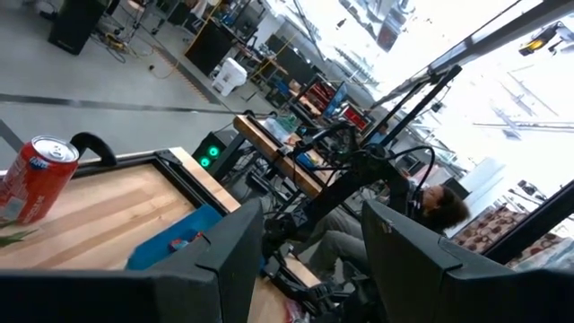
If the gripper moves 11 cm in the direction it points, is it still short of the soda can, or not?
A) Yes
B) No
A
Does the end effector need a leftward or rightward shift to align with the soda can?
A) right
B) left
B
